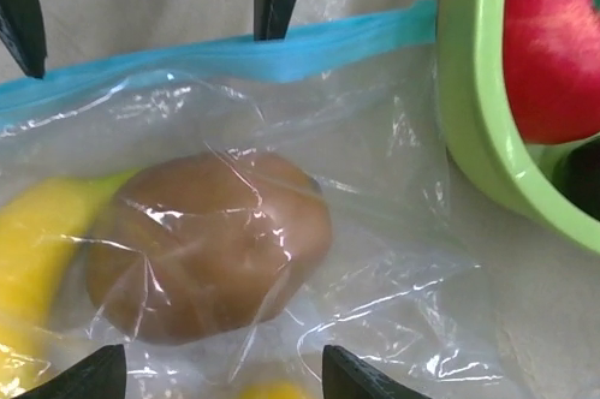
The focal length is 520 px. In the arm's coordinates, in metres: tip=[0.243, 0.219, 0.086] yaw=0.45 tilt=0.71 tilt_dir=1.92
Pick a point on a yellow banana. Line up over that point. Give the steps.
Yellow banana: at (27, 245)
Spot straight below the gripper: (212, 323)
Error right in the picture ≈ -0.067 m
Error up in the picture ≈ 0.026 m
Picture right, in the arm's axes = (cos(yaw), sin(yaw)) = (cos(0.45), sin(0.45)) = (0.900, 0.435)
Picture up, in the arm's axes = (-sin(yaw), cos(yaw)) = (-0.435, 0.900)
Move = error right × picture right + error up × picture up = -0.067 × (0.900, 0.435) + 0.026 × (-0.435, 0.900) = (-0.072, -0.006) m
Goal = tip + move = (0.243, 0.219) + (-0.072, -0.006) = (0.171, 0.213) m
Length of the move = √((-0.072)² + (-0.006)²) = 0.072 m
Lined up to begin with (within 0.02 m)? 0.072 ≥ 0.02, so no
